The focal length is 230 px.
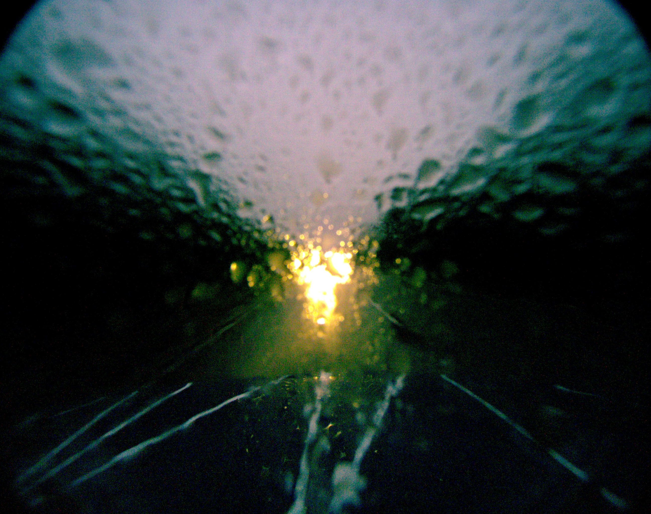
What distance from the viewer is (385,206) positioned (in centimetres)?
3122

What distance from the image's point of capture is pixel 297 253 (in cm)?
5308

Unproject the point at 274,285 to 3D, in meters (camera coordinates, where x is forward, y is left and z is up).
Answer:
(14.35, 3.29, -1.64)

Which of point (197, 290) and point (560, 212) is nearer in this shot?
point (560, 212)

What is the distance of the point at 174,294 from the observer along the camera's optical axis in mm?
11158

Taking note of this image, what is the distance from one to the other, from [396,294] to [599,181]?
8632mm

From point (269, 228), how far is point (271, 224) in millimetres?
2440

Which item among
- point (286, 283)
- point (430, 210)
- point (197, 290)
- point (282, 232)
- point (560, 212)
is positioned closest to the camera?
point (560, 212)

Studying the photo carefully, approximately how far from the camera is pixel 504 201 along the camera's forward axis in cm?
1494

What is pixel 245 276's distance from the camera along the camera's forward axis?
20323 millimetres

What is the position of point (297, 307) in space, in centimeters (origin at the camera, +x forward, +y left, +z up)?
(772, 99, -162)

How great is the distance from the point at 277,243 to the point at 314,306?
3898 cm

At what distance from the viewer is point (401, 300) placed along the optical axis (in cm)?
855

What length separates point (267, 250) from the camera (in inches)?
1245

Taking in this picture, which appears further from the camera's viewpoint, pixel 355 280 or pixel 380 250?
pixel 380 250

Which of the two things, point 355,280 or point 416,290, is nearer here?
point 416,290

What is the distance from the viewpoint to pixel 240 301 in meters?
9.04

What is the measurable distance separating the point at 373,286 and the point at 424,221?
48.6ft

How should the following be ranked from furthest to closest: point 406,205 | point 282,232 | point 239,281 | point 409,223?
point 282,232
point 406,205
point 409,223
point 239,281

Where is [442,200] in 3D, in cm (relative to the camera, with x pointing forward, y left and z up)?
(2305, -1166, 592)

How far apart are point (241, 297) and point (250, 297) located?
726 millimetres

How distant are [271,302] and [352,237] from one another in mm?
59888

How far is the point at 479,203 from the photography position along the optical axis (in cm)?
1728
